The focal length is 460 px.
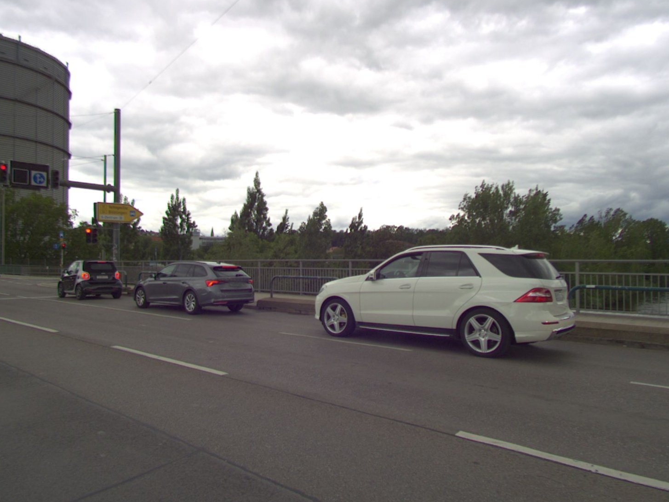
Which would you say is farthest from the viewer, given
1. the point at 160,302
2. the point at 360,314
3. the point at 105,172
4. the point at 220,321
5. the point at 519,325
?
the point at 105,172

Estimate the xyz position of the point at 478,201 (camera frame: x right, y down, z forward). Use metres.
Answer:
(22.43, -7.54, 73.47)

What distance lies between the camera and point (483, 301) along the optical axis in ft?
23.7

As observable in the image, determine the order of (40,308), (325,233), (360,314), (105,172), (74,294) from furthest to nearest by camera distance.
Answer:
(105,172), (325,233), (74,294), (40,308), (360,314)

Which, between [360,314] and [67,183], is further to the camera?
[67,183]

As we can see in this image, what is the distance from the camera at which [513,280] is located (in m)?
7.09

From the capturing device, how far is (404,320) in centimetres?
805

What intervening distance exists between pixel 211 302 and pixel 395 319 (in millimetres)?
5782

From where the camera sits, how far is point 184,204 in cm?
3619

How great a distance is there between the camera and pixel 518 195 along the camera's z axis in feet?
235

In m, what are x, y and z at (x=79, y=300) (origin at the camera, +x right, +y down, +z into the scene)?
(-9.84, 1.85, 17.12)

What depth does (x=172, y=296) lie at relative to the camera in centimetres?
1307

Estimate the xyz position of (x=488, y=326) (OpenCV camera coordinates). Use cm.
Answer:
(232, 110, 712)

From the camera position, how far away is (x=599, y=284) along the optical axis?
9089 millimetres

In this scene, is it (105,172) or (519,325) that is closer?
(519,325)

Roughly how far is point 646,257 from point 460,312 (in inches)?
238

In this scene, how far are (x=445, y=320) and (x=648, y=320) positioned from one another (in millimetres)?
5534

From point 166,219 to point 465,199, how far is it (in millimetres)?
53671

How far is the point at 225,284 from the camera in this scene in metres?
12.4

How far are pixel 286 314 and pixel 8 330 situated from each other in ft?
21.9

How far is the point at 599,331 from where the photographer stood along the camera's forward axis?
8.67 m

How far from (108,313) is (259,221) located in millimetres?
22307

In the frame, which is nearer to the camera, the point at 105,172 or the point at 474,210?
the point at 105,172
